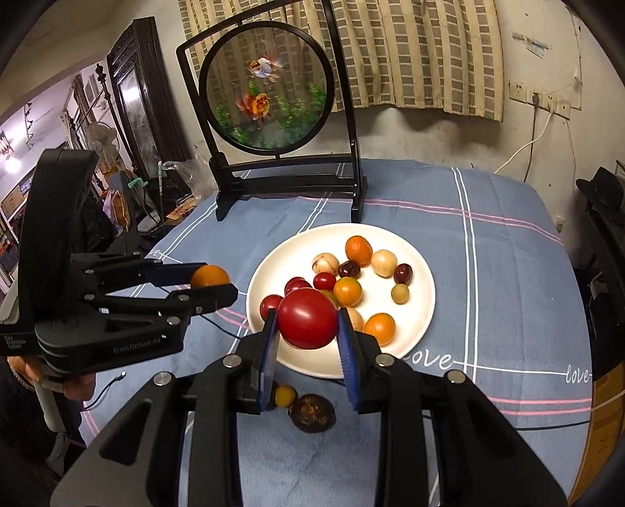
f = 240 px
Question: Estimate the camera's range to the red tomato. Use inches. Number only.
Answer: 4.2

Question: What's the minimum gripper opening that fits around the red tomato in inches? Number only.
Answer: 1.1

